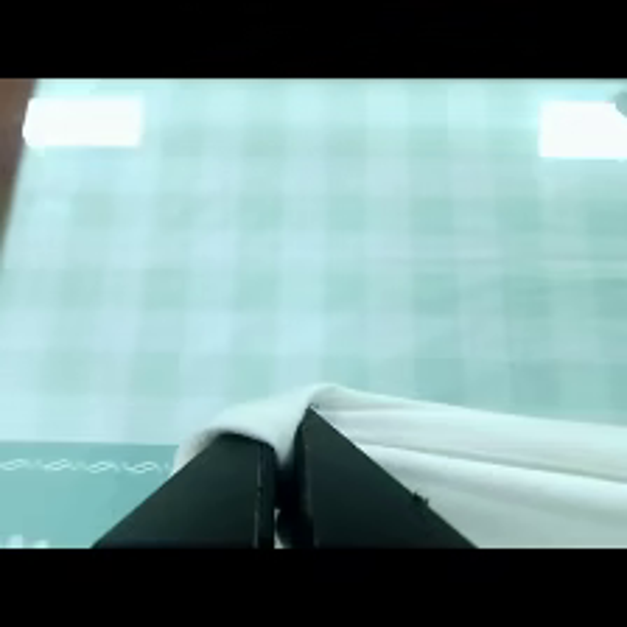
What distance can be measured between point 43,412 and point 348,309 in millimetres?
269

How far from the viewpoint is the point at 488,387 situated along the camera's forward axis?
546 mm

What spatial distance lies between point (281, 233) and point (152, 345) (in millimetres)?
149

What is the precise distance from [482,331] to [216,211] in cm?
25.5

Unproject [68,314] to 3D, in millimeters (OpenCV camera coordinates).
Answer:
(-194, -8, 583)

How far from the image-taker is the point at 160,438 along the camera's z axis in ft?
1.790

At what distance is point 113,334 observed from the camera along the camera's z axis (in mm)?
576

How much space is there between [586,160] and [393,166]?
17.3 centimetres

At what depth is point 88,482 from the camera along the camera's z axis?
0.537 m

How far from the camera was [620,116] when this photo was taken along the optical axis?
24.26 inches

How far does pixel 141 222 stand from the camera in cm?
60.6

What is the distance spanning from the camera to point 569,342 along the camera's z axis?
55.5cm

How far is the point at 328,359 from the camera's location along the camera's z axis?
0.559 meters

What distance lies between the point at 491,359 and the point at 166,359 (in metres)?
0.270

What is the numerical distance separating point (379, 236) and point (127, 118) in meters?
0.266

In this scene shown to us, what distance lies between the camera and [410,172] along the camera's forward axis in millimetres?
607

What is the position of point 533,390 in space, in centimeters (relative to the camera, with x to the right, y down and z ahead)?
(19.5, 5.3, 54.3)

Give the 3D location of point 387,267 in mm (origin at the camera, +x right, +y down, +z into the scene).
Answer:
(82, -49, 582)
